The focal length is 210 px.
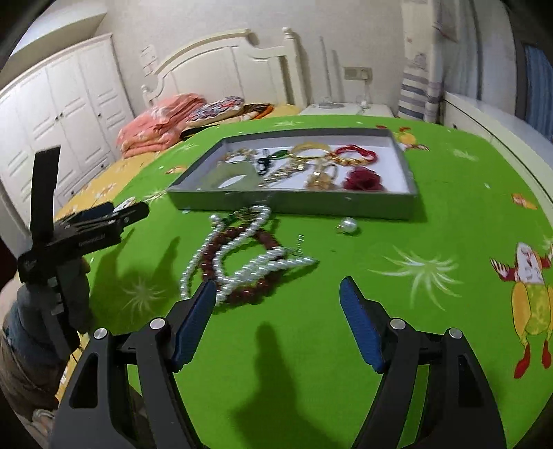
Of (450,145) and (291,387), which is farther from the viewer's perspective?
(450,145)

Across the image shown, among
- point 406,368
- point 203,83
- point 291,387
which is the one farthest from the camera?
point 203,83

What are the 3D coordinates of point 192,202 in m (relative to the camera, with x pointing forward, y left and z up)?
(0.253, 0.107, 0.032)

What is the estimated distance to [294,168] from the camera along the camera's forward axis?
0.275m

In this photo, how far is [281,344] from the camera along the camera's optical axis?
0.127 metres

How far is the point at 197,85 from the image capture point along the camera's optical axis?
4.368 ft

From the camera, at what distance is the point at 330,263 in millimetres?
166

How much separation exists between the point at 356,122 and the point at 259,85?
45.21 inches

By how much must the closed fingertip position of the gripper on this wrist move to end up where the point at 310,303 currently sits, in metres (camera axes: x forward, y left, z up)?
(0.016, -0.022, -0.018)

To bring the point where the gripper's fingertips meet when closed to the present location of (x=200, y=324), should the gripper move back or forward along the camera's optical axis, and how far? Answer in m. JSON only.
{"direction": "back", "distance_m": 0.043}

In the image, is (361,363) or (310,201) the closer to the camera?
(361,363)

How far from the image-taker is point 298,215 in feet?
0.705

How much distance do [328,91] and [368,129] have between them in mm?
1117

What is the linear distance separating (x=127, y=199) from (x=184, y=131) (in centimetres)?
100.6

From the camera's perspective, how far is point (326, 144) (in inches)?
11.82

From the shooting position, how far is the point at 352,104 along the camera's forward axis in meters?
1.073

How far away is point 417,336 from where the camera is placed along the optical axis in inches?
2.41

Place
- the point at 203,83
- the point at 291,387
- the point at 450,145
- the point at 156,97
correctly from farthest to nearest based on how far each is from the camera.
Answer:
the point at 156,97 → the point at 203,83 → the point at 450,145 → the point at 291,387

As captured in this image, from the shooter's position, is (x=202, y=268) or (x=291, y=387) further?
(x=202, y=268)

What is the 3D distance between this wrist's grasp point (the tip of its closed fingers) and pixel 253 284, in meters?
0.038

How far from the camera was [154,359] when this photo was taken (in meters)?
0.052

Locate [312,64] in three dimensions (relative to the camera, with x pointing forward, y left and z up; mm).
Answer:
(1030, -215, 1026)

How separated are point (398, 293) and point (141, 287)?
0.237m

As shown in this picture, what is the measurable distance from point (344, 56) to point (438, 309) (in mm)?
1389

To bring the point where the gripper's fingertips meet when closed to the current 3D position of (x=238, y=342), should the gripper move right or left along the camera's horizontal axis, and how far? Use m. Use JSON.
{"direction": "left", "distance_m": 0.029}

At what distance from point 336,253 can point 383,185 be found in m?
0.111

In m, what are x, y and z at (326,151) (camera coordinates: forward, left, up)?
(0.301, -0.073, 0.116)
